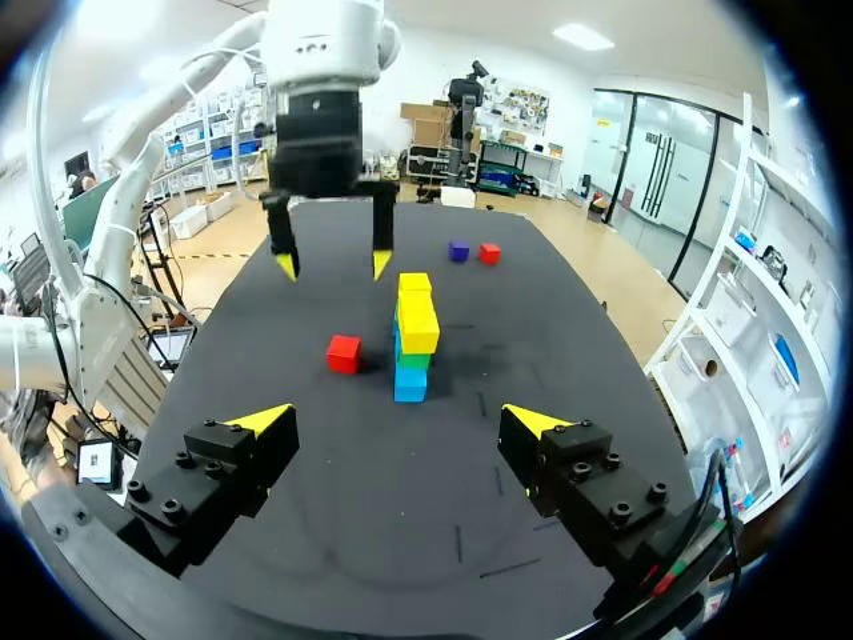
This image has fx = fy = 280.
### With a depth crop keeping only points farther than some threshold, which of the purple cube at (460, 250) or the red cube at (344, 347) could be kept while the other is removed?
the purple cube

### If the arm drove the camera straight at either of the red cube at (344, 347) or the purple cube at (460, 250) at the same speed, which would leave more time to stop before impact?
the purple cube

